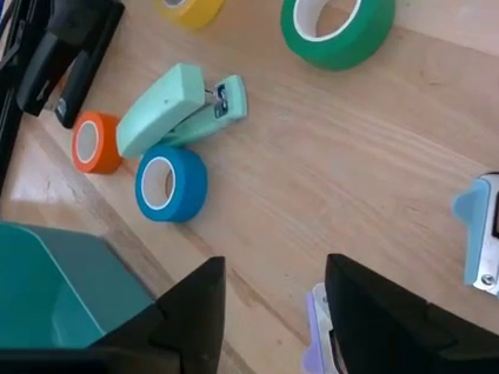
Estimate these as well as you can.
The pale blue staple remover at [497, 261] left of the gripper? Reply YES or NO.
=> NO
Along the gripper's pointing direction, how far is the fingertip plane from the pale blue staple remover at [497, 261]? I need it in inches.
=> 2.0
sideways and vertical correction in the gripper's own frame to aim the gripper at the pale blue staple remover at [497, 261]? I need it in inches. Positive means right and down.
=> 4.0, 1.0
